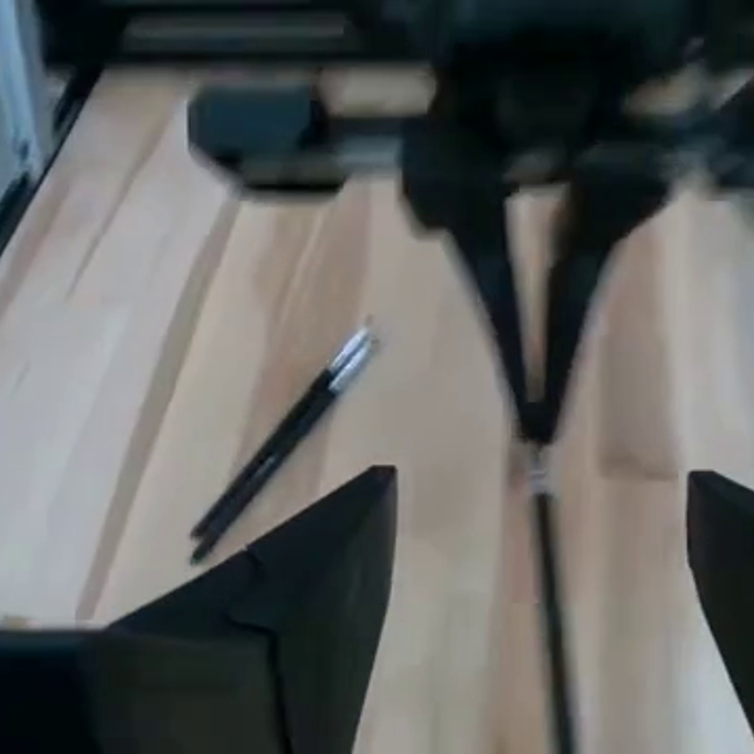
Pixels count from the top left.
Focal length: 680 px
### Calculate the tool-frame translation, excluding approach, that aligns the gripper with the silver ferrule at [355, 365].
You'd move 7.5 cm to the left and 6.2 cm down.

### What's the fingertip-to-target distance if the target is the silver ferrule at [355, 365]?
I estimate 25.8 cm.

